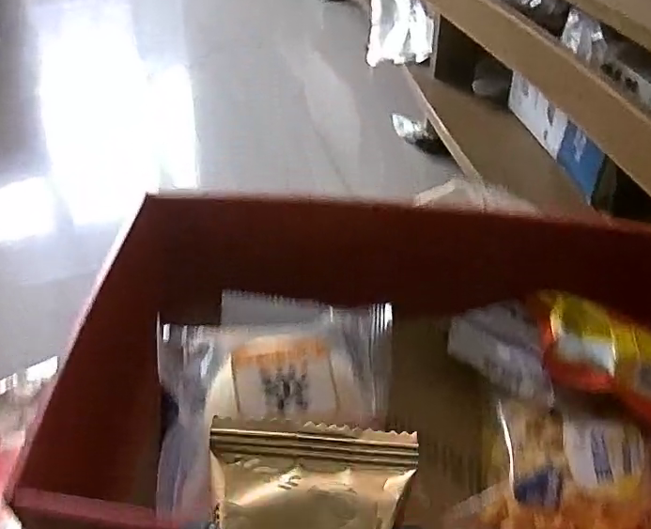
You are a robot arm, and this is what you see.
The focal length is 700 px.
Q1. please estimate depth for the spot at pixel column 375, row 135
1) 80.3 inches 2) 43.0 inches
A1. 2

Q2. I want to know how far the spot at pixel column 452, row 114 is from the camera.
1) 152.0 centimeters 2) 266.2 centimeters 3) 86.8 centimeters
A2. 3

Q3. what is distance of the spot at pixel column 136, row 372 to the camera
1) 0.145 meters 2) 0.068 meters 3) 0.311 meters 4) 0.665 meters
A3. 3

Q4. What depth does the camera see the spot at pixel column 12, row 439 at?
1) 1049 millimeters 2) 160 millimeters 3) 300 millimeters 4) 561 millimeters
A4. 3

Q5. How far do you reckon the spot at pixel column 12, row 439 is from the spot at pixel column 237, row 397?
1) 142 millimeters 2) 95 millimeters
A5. 1

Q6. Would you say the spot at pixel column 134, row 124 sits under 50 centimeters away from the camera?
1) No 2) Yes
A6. 1

